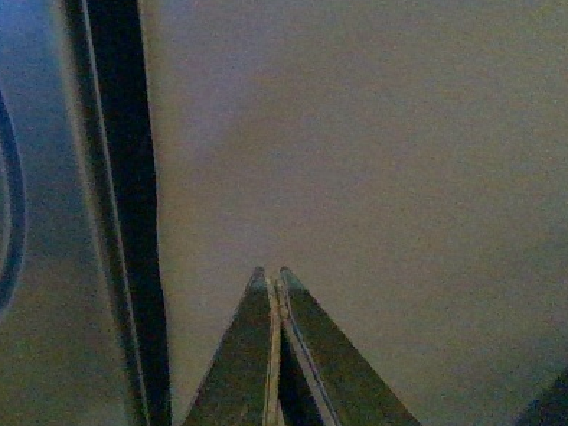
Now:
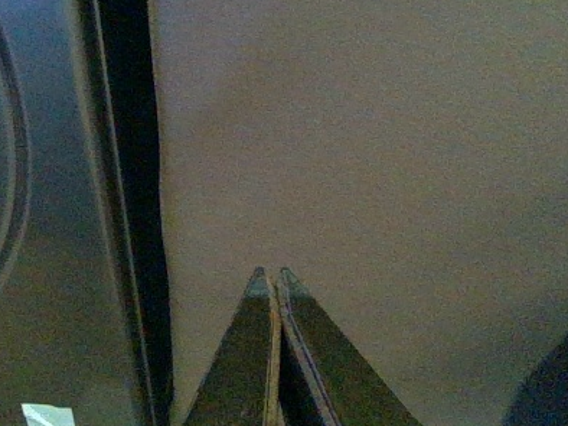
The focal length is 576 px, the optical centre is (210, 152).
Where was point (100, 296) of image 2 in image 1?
[99, 333]
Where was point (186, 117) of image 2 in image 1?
[185, 160]
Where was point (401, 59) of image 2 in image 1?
[403, 106]
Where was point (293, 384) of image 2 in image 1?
on the gripper
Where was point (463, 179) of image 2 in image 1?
[464, 220]
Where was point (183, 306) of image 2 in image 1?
[182, 339]
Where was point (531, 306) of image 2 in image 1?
[530, 339]
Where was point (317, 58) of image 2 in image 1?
[319, 104]
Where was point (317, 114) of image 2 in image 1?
[318, 158]
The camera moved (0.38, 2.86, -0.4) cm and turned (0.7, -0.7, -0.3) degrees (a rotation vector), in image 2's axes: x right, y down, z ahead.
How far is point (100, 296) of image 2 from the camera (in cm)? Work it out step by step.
Same point in image 1: (99, 333)
Lens distortion: small
Corrected for the turn = (99, 333) rotated by (-0.7, 0.7, 0.3) degrees = (105, 340)
Parallax in y = 340 - 296 = 44 px
Pixels from centre = 340 - 152 = 188 px
Depth = (focal length * move down - pixels from centre * move ahead) / parallax = (576 * 2.86 - 188 * (-0.4)) / 44 = (1647.36 - (-75.2)) / 44 = 1722.56 / 44 = 39.1 cm
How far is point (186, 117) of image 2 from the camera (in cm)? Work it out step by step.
Same point in image 1: (185, 160)
Lens distortion: small
Corrected for the turn = (185, 160) rotated by (-0.7, 0.7, 0.3) degrees = (192, 167)
Parallax in y = 167 - 117 = 50 px
Pixels from centre = 167 - 152 = 15 px
Depth = (focal length * move down - pixels from centre * move ahead) / parallax = (576 * 2.86 - 15 * (-0.4)) / 50 = (1647.36 - (-6)) / 50 = 1653.36 / 50 = 33.1 cm
